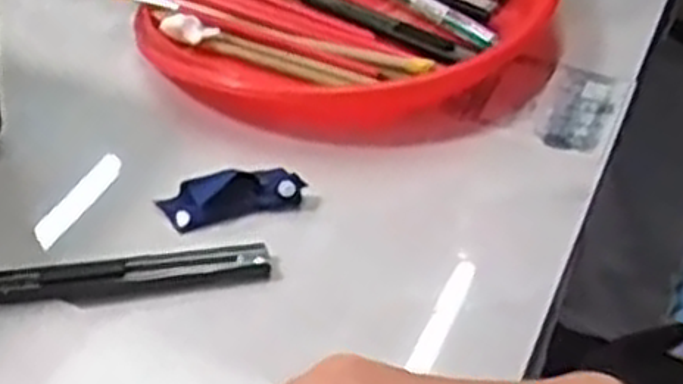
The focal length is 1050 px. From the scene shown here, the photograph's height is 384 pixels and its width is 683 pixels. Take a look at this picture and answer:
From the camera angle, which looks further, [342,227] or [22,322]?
[342,227]

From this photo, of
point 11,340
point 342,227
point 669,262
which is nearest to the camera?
point 11,340

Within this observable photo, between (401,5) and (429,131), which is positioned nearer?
(429,131)

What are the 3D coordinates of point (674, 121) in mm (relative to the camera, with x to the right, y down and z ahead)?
(266, -57, 847)

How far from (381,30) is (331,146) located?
0.102 meters

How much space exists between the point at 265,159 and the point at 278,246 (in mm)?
64

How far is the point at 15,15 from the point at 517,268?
0.343 m

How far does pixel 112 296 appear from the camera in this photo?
0.444 metres

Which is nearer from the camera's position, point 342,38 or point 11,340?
point 11,340

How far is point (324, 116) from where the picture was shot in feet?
1.785

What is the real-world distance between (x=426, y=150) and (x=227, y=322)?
0.509 ft

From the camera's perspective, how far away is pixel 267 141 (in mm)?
536

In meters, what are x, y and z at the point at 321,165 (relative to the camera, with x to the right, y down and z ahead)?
(-0.010, -0.013, 0.519)

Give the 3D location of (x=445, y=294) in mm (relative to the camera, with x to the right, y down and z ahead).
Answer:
(44, 44, 458)

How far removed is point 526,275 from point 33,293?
215 mm

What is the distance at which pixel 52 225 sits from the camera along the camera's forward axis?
19.97 inches

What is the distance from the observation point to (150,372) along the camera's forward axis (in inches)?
16.41

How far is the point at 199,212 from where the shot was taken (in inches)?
19.10

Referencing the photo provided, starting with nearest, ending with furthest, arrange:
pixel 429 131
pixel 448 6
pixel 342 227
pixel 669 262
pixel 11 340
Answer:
pixel 11 340 < pixel 342 227 < pixel 429 131 < pixel 448 6 < pixel 669 262

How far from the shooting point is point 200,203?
1.592ft

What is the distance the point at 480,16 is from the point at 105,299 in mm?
286

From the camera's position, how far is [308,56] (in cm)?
58.1

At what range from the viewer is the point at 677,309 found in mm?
704
